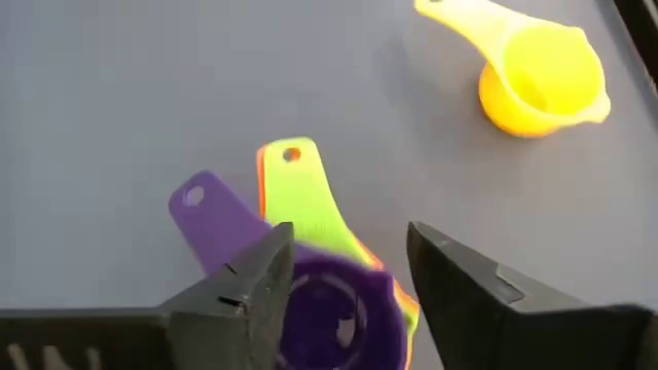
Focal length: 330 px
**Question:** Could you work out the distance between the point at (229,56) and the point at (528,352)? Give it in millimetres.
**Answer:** 229 mm

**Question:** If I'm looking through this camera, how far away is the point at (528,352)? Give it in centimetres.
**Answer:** 5.5 cm

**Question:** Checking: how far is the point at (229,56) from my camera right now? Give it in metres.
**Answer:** 0.227 m

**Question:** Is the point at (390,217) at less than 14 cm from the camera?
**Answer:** no

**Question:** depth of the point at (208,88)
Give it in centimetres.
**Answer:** 22.0 cm

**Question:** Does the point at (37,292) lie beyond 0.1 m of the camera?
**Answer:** yes

